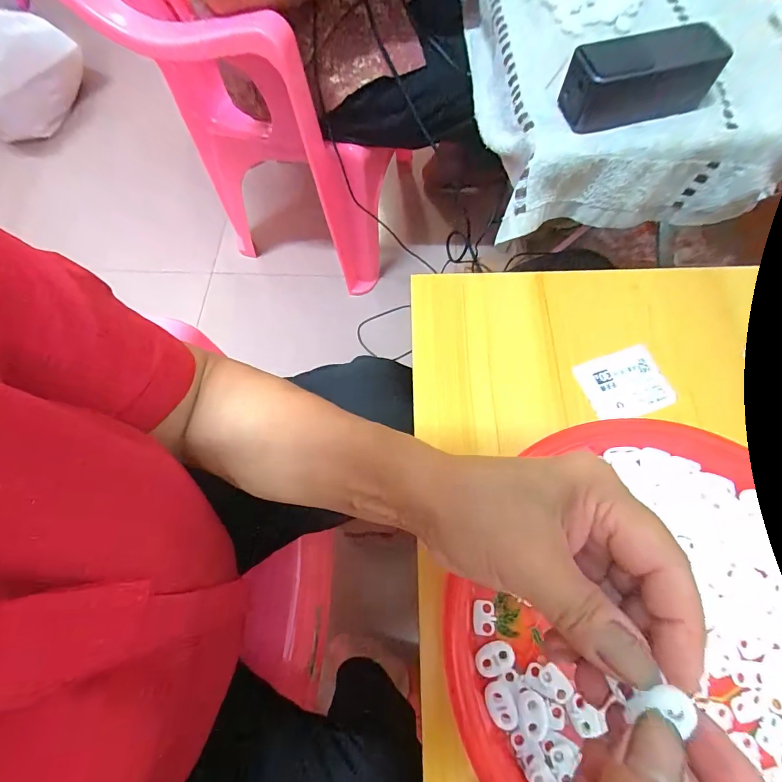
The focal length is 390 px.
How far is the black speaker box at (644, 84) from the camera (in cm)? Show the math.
Edges: (559, 91), (732, 56)
Real span ≈ 16.1 cm
Span in the image = √((732 − 559)² + (91 − 56)²) = 177 px
Distance = focal length × real span / span in the image = 390 × 16.1 / 177 = 35.5 cm
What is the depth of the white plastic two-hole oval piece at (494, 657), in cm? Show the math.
Edges: (474, 659), (515, 659)
Real span ≈ 2.3 cm
Span in the image = 515 − 474 = 41 px
Distance = focal length × real span / span in the image = 390 × 2.3 / 41 = 21.9 cm
